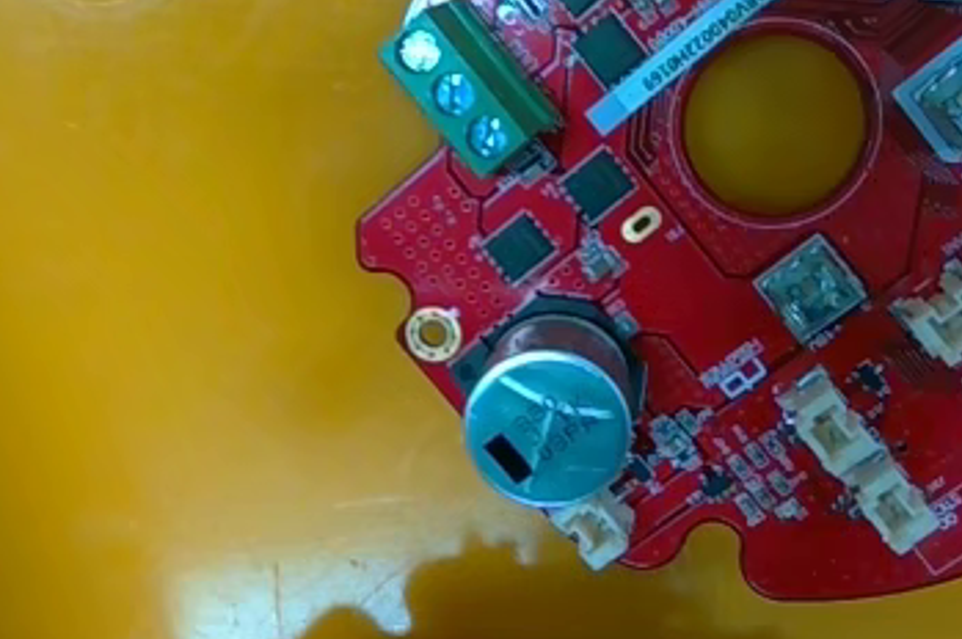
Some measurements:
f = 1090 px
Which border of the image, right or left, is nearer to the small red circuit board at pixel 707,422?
Right
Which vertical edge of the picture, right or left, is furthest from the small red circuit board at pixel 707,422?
Left
